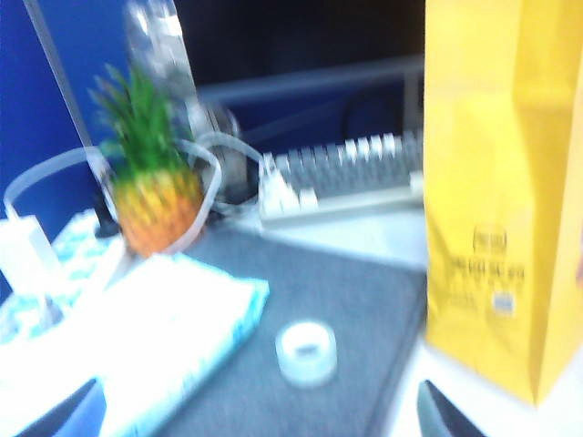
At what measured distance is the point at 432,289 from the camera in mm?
309

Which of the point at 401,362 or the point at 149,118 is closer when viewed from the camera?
the point at 401,362

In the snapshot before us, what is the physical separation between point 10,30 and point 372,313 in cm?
56.5

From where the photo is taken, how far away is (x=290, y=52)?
46.8 centimetres

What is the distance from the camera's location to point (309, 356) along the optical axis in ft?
1.006

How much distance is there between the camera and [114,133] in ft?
1.450

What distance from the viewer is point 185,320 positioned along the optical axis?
1.076ft

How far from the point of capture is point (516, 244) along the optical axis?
0.820 ft

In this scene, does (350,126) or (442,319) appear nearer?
(442,319)

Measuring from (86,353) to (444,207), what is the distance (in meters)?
0.283

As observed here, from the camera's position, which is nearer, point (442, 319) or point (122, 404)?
point (122, 404)

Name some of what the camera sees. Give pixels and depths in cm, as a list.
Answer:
- tape roll [306,350]: 31.3 cm
- tall yellow paper bag [501,182]: 24.1 cm
- grey mat [364,309]: 36.0 cm

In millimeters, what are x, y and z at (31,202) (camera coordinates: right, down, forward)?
(-340, -22, 527)

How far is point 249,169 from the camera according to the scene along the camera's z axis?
0.603 m

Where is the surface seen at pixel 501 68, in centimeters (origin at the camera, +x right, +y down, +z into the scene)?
(10.6, -7.9, 21.9)

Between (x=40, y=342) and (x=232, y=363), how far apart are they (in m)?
0.157

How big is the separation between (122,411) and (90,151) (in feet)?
1.720

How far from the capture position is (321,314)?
362 mm
